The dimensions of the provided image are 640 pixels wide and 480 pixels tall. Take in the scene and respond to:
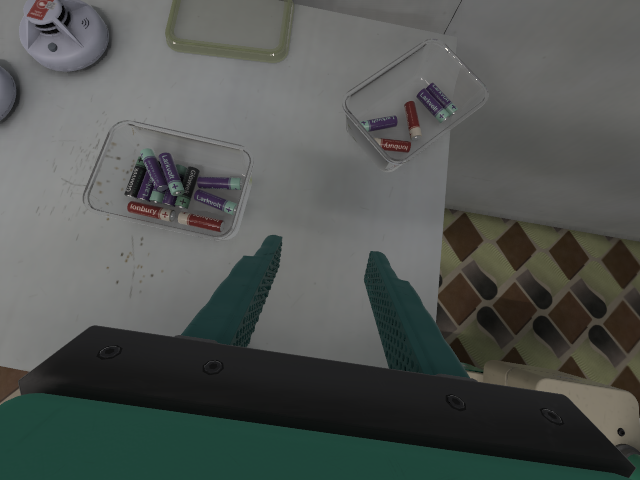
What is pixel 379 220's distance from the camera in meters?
0.35

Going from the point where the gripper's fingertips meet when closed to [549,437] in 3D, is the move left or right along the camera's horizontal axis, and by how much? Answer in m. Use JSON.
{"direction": "right", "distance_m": 0.048}

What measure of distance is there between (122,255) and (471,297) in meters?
1.13

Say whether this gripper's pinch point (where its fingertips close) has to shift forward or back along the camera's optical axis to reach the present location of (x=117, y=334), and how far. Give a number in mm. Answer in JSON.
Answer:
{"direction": "back", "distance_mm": 136}

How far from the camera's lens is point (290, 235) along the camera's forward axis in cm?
34.2

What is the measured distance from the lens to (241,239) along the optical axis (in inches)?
13.31

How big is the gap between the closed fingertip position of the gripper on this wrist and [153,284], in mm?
226

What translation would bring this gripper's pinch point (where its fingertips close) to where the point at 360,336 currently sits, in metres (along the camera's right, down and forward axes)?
(0.043, 0.096, 0.115)

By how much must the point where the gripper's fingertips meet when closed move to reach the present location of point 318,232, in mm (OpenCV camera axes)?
(-5, -23, 137)

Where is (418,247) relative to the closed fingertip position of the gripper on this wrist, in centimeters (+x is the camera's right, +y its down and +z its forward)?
(11.7, -0.4, 13.9)

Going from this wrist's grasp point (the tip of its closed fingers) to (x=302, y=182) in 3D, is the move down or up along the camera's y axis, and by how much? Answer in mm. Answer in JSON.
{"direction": "up", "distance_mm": 85}

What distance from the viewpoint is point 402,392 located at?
0.07 metres

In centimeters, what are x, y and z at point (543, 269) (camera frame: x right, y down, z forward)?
(88.5, 11.7, 113.1)

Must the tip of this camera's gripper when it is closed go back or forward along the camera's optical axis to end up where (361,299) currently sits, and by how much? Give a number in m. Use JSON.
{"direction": "forward", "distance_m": 0.124}

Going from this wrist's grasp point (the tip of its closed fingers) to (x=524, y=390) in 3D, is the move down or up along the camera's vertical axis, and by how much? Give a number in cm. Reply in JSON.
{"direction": "down", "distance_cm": 2.7}

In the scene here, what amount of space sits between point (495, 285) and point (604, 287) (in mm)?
444

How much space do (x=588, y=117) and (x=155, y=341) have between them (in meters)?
0.82

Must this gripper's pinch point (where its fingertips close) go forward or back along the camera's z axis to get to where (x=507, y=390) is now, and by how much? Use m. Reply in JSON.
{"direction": "back", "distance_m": 0.132}

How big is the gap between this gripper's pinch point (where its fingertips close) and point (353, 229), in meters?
0.15

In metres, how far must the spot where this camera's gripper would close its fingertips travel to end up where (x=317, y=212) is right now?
0.15
